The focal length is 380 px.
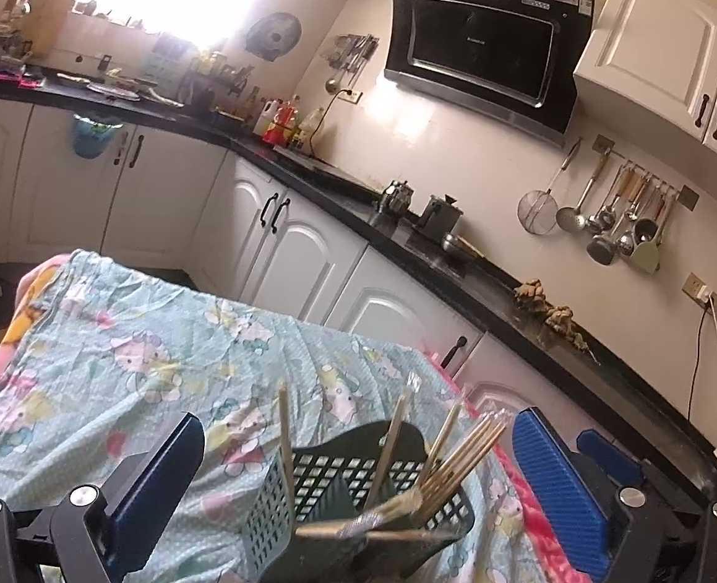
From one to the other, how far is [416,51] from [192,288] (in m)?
1.426

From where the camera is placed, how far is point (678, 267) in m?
0.943

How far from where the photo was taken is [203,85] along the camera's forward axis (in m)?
1.571

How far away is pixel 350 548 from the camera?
0.238 m

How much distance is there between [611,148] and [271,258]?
1.278 m

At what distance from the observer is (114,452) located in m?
0.283

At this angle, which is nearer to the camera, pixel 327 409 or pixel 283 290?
pixel 327 409

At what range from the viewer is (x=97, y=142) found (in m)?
0.955

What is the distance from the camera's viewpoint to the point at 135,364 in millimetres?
398

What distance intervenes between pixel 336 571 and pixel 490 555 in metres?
0.245

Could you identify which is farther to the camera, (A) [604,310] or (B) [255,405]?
(A) [604,310]

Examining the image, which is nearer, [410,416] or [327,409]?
[327,409]

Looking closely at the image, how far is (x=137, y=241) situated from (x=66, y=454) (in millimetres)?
1336

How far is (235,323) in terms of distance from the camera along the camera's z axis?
0.592 metres

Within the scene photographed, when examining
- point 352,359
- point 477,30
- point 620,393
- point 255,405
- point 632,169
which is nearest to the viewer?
point 255,405

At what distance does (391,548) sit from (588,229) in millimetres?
1250

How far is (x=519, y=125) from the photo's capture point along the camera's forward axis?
1.240m

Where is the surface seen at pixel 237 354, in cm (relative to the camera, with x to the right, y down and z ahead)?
(-17.2, 8.9, 52.2)

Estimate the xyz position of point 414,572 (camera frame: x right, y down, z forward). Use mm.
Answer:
(62, 297, 322)

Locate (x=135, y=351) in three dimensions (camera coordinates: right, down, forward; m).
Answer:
(-0.278, 0.072, 0.415)

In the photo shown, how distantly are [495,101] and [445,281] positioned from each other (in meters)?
0.863

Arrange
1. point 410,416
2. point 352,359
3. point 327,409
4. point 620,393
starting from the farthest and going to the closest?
point 620,393 > point 352,359 > point 410,416 > point 327,409

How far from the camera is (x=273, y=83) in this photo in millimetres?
1860
